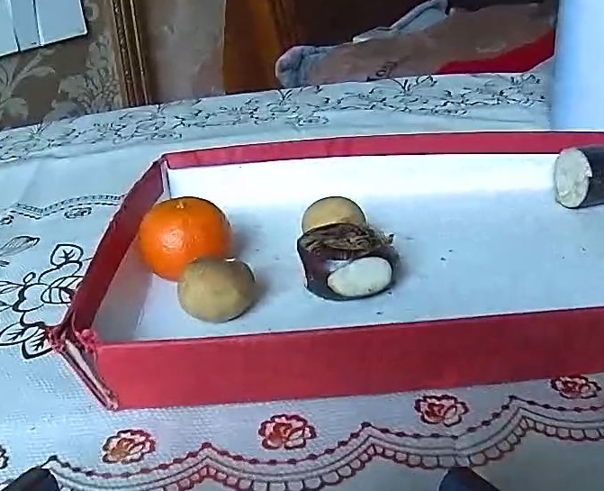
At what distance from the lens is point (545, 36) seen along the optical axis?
5.253 feet

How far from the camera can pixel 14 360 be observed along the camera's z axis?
0.260 meters

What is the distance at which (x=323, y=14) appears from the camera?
1341 millimetres

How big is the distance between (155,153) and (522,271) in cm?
30.3

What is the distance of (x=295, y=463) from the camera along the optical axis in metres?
0.204

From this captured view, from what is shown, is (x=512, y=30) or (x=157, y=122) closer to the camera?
(x=157, y=122)

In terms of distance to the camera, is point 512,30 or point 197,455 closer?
point 197,455

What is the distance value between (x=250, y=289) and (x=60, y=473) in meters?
0.109

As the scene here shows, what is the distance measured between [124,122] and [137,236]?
32.3 centimetres

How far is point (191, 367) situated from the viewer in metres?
0.215

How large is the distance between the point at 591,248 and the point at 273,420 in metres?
0.193

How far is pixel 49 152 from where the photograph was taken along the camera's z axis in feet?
1.791

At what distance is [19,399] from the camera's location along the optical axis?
23.7 centimetres

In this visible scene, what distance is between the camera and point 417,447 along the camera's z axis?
0.678ft

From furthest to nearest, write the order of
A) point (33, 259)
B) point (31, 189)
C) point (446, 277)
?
point (31, 189) → point (33, 259) → point (446, 277)

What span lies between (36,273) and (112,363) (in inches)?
5.88

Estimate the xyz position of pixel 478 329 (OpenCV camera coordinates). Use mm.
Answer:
(58, 26, 214)

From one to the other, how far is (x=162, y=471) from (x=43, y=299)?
0.462ft

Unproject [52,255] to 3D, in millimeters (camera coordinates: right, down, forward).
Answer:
(-137, 4, 354)

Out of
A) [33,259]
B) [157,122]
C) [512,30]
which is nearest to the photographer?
[33,259]

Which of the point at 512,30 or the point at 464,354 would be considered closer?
the point at 464,354

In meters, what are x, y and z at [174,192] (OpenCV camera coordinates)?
(-0.073, -0.031, 0.384)

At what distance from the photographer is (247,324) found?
0.274 metres
